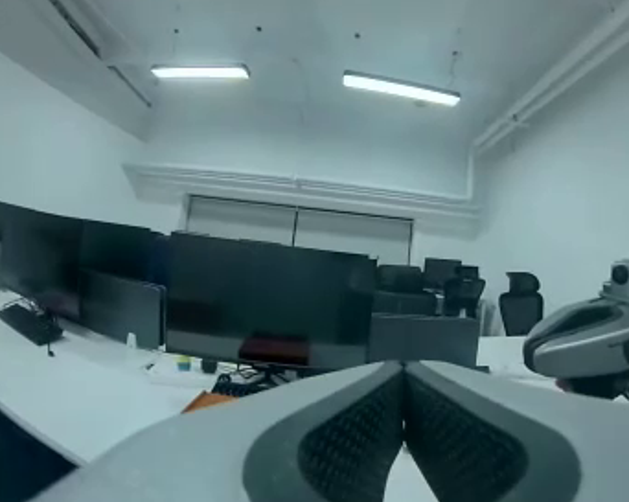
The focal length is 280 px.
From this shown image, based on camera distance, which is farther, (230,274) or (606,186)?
(606,186)

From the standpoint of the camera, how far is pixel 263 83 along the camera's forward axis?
3540 millimetres

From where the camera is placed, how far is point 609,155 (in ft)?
4.288

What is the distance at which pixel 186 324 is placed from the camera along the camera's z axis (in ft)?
2.807

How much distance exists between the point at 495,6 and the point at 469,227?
2.957 meters

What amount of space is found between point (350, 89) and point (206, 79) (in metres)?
2.048

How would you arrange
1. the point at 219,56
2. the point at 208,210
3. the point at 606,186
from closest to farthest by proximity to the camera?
the point at 606,186
the point at 219,56
the point at 208,210

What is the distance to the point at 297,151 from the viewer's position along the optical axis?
3769 mm

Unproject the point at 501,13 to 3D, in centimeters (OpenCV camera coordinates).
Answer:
(149.9, -215.0, 157.2)

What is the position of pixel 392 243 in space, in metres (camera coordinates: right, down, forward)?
(1.149, -0.104, 4.024)

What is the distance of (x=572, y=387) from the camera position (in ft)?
0.480

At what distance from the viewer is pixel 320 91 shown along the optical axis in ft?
11.386

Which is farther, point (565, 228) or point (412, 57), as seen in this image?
point (412, 57)

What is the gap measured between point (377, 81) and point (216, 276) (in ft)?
7.866

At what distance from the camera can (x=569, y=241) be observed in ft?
5.850

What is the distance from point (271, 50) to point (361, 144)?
5.440 feet

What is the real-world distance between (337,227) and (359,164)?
0.987m

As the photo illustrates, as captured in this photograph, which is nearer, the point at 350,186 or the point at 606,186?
the point at 606,186

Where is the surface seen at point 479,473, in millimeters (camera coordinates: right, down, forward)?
(39, 63, 56)

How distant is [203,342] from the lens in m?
0.853

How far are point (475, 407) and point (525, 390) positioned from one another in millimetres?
18

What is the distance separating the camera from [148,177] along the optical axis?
4185mm

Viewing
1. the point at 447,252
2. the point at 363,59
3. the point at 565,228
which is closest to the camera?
the point at 565,228
